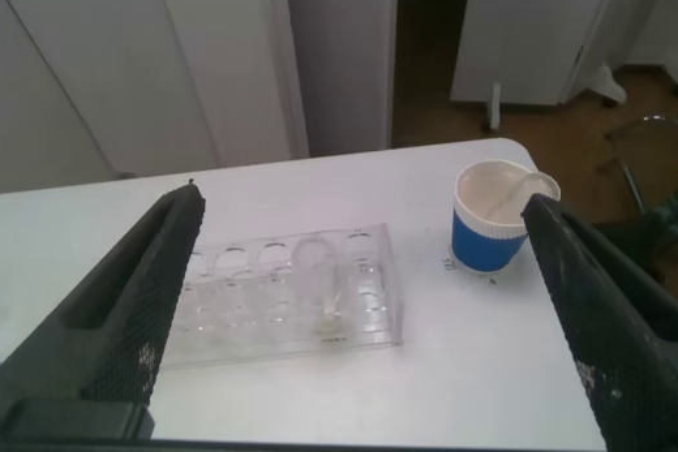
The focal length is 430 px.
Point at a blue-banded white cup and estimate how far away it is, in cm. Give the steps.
Position in the image: (494, 190)
Endpoints: (454, 258), (523, 167)
Apparent size = sqrt((523 - 454)^2 + (258 - 167)^2) = 114 px
True size ≈ 10.3 cm
Depth = focal length * true size / apparent size = 430 * 10.3 / 114 = 38.9 cm
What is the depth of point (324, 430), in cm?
32.9
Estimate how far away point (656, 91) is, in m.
1.609
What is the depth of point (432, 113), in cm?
164.7
